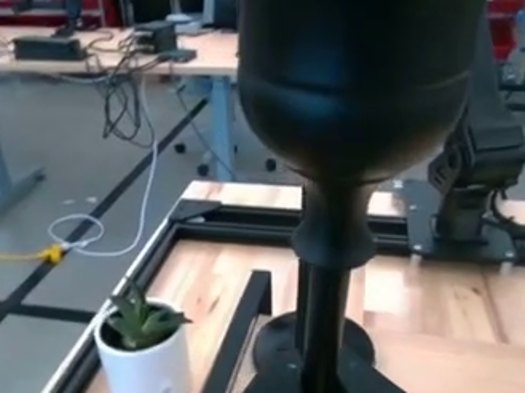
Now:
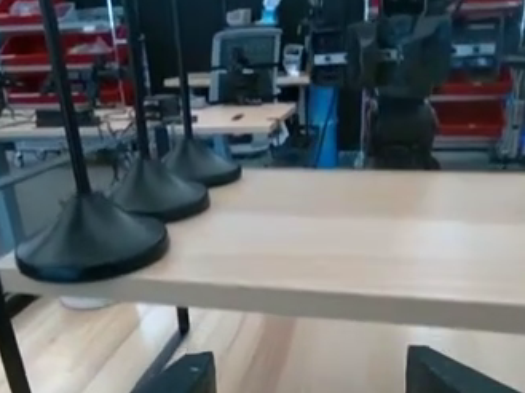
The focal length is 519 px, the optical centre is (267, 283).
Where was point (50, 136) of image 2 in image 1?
[32, 70]
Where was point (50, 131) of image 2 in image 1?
[32, 65]
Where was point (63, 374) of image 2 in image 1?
out of view
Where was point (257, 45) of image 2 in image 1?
out of view
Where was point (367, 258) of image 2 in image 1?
out of view
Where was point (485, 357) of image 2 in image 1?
out of view
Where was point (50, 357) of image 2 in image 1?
out of view
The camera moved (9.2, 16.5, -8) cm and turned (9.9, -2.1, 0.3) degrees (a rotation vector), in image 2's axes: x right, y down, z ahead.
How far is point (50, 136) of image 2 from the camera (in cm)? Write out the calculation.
Same point in image 1: (32, 70)
Lens distortion: small
With the camera's turn undone = (32, 70) rotated by (-9.9, 2.1, -0.3) degrees = (65, 172)
Disparity in y = 172 − 136 = 36 px
Pixels from centre = 172 − 283 = -111 px
Depth = (focal length × move down − pixels from centre × move ahead) ÷ disparity = (519 × 16.5 − (-111) × (-8)) ÷ 36 = (8563.5 − 888) ÷ 36 = 7675.5 ÷ 36 = 213.2 cm
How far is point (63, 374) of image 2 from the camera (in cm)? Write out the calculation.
Same point in image 1: out of view, so can't triangulate
Depth ≈ 41.1 cm
